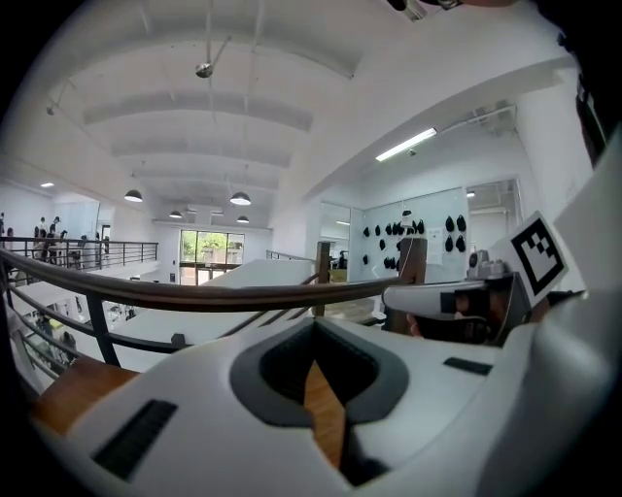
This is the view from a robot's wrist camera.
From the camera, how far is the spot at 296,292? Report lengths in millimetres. Maybe 511 millimetres.
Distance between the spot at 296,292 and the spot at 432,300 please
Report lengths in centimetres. It comes to 45.7 centimetres.
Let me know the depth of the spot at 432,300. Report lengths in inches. Close to 3.8 inches.
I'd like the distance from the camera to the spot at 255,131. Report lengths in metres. Estimated at 2.410 metres.
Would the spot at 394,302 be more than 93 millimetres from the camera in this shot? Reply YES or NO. YES
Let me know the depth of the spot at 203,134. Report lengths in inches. Looks like 85.2 inches.
